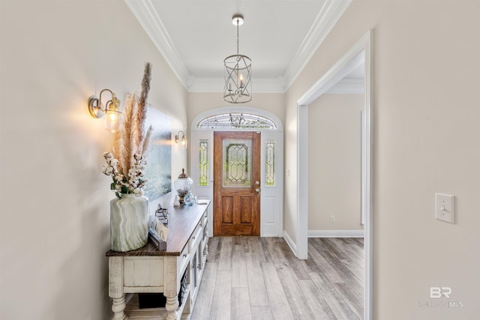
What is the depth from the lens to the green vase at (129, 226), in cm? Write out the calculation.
Edges: (129, 194), (129, 251)
Physical size across the line of sight ~ 37.6 cm
Size in pixels = 251 - 194 = 57 px
Focal length ~ 230 px
Depth = focal length * physical size / size in pixels = 230 * 37.6 / 57 = 151.7 cm
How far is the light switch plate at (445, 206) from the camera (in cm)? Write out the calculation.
Edges: (444, 194), (444, 221)
Physical size across the line of sight ~ 12.6 cm
Size in pixels = 221 - 194 = 27 px
Depth = focal length * physical size / size in pixels = 230 * 12.6 / 27 = 107.3 cm
